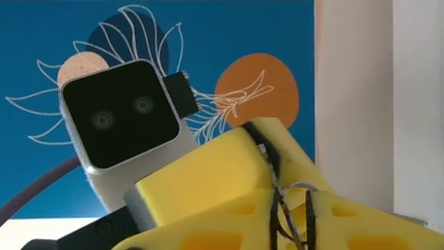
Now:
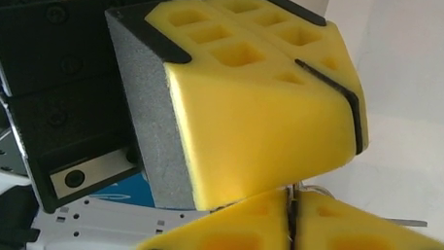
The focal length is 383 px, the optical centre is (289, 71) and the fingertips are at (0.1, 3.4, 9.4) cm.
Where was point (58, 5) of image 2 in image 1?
[105, 220]
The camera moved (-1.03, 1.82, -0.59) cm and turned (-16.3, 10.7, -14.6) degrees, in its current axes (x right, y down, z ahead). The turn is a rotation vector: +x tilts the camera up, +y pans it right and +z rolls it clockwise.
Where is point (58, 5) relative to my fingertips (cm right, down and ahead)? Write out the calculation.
In image 1: (105, 220)
Lens distortion: small
Without the rotation = (105, 220) rotated by (16.3, -10.7, 14.6) degrees = (-1, 53)
Disparity in x = -1 − 58 = -59 px
Pixels from centre = -1 − 289 = -290 px
Depth = (focal length × move right − pixels from centre × move ahead) / disparity = (383 × (-1.03) − (-290) × (-0.59)) / (-59) = (-394.49 − 171.1) / (-59) = -565.59 / (-59) = 9.6 cm
Right of the camera = (x − centre x) × depth / focal length = (58 − 289) × 9.6 / 383 = -5.8 cm
Down from the camera = (y − centre y) × depth / focal length = (5 − 71) × 9.6 / 383 = -1.7 cm
From the fingertips = (right, down, depth) − fingertips = (-5.8, -1.7, 9.6) − (0.1, 3.4, 9.4) = (-5.9, -5.1, 0.2) cm
Between the fingers? no
